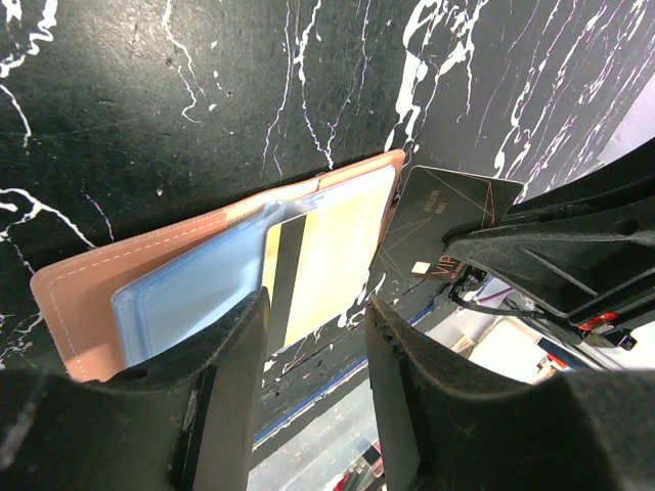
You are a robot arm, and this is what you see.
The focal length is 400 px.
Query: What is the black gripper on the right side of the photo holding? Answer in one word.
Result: Card
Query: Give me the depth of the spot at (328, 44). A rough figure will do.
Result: That's 5 inches.
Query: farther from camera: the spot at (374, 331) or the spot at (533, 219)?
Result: The spot at (533, 219) is further.
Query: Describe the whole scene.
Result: A tan stitched holder lies on a black surface with white marble-like veins, with a pale blue piece and a yellow card with a black stripe on top of it. A second black gripper reaches in from the right with a dark card marked VIP. Black gripper fingers fill the bottom edge, and some blurry clutter shows beyond the edge of the surface.
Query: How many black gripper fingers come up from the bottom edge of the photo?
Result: There are two black gripper fingers at the bottom edge.
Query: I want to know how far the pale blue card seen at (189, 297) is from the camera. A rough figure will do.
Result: 5 inches from the camera.
